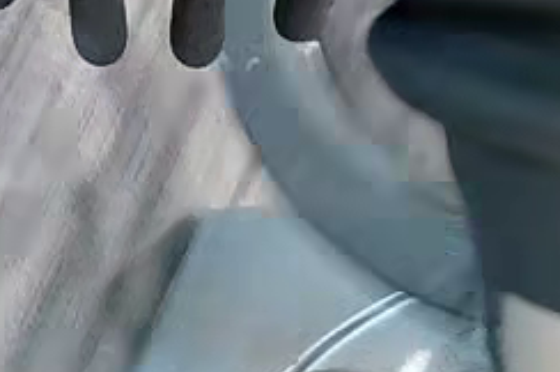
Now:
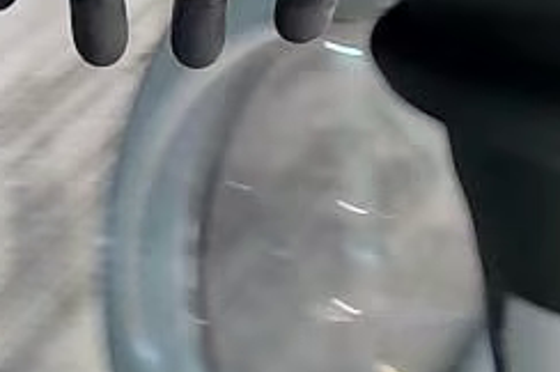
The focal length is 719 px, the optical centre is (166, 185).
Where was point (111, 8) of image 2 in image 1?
on the gripper
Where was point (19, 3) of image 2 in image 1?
out of view
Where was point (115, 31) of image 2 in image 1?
on the gripper
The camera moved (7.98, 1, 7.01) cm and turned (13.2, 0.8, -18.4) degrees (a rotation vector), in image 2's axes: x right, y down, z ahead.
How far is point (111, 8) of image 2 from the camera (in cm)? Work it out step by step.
In image 1: it moves with the camera, so can't triangulate
Depth ≈ 18.0 cm
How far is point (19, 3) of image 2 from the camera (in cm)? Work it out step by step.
In image 1: out of view, so can't triangulate
Depth ≈ 65.7 cm
